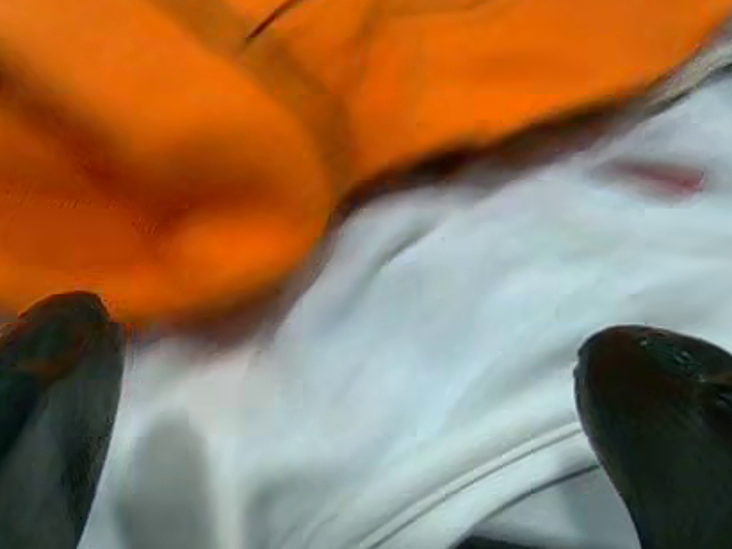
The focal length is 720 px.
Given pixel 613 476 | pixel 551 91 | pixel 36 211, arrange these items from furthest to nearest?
pixel 551 91 → pixel 36 211 → pixel 613 476

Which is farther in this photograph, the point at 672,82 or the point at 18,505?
the point at 672,82

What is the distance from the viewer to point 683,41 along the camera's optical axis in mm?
286

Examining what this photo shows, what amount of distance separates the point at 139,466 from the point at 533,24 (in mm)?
188

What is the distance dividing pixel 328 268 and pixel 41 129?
66mm

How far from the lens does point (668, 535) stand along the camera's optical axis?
8.5cm

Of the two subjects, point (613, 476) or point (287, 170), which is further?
point (287, 170)

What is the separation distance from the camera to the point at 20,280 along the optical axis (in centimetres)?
13.6

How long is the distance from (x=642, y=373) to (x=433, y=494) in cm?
4.3

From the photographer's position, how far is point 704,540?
0.078 meters

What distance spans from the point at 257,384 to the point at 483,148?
4.37 inches

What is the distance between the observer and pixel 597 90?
22.9 cm

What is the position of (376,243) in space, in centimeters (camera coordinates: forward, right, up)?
(16.6, 0.2, 0.7)

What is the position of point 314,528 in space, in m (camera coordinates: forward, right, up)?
(0.115, -0.009, -0.041)

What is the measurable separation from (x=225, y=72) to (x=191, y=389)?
0.225 feet

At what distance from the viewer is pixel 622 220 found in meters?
0.185

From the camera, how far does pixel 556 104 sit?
8.45 inches

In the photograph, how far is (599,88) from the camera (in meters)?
0.230

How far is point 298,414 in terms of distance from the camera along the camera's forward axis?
0.132 meters

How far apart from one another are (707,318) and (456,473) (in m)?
0.066

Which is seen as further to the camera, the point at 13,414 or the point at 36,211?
the point at 36,211

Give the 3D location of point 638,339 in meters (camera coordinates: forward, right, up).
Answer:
(0.092, 0.033, -0.008)

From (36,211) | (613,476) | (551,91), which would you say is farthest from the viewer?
(551,91)
